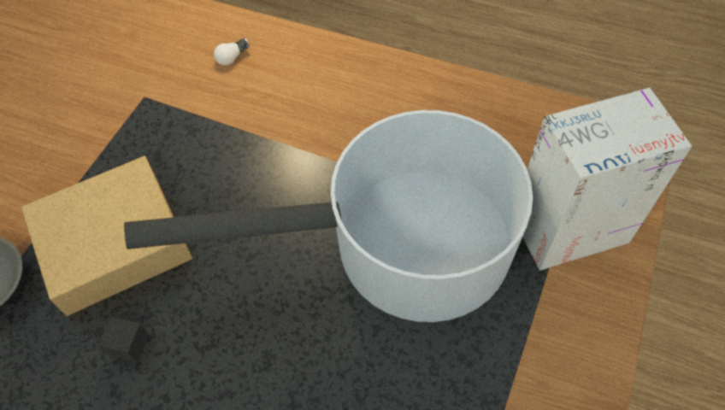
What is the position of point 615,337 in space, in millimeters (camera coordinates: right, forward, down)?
(224, 601, 118)

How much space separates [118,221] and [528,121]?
1.414 ft

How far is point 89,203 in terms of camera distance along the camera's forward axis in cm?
64.2

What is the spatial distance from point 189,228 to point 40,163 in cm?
27.9

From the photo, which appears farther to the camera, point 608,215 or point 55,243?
point 55,243

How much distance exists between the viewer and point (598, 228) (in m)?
0.595

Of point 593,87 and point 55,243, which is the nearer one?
point 55,243

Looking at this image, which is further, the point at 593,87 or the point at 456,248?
the point at 593,87

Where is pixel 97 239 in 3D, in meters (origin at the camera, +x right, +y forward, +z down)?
(-0.242, 0.621, 0.032)

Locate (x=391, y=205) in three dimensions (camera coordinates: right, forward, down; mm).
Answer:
(28, 674, 0)

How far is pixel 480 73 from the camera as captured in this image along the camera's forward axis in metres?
0.769

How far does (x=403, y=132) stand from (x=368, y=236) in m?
0.105

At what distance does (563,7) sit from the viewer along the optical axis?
6.999 feet

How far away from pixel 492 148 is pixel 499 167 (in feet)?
0.068

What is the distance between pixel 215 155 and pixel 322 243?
15.8 centimetres

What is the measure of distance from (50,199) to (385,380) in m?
0.358

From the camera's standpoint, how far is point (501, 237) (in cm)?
65.2

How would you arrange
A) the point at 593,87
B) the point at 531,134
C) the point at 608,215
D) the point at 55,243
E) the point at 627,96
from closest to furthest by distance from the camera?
the point at 627,96
the point at 608,215
the point at 55,243
the point at 531,134
the point at 593,87

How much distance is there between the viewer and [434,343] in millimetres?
601

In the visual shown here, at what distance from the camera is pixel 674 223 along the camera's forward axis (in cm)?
171.4

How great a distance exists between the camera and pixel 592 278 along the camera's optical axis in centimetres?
63.2

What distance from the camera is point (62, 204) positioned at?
642mm

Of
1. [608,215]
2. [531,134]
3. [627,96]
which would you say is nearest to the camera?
[627,96]
